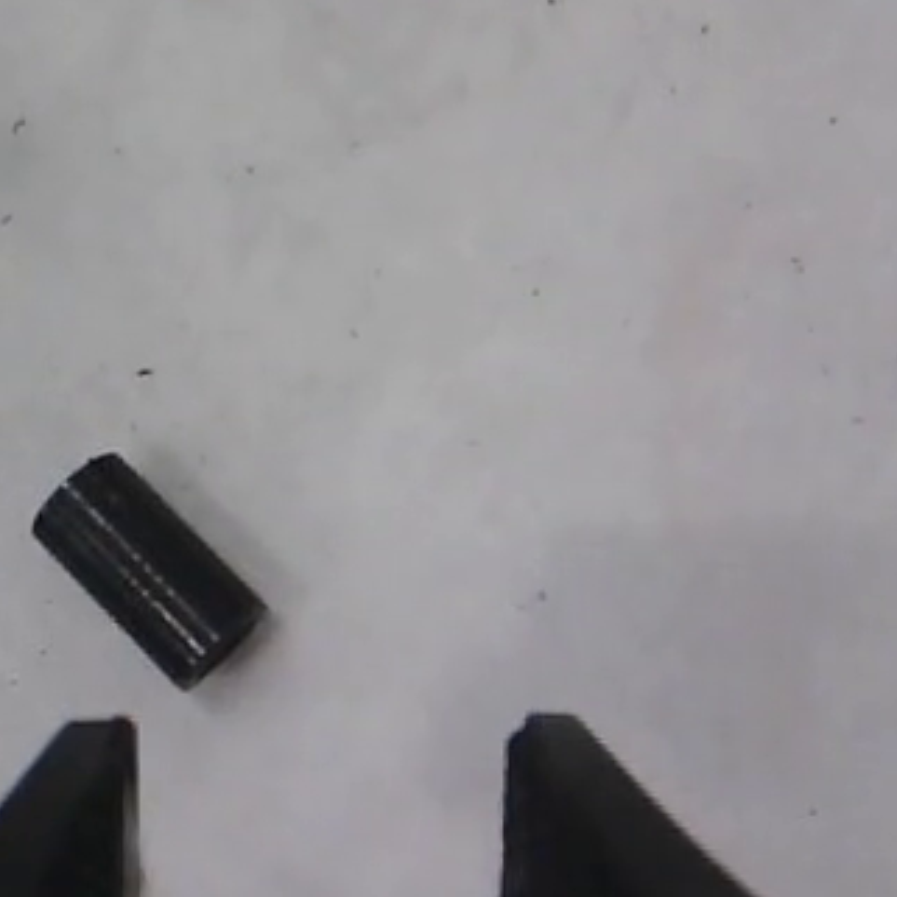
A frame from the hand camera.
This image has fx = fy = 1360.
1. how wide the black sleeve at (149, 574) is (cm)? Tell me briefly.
About 1.7 centimeters.
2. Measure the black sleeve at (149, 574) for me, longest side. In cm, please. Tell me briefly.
Looks like 3.6 centimeters.
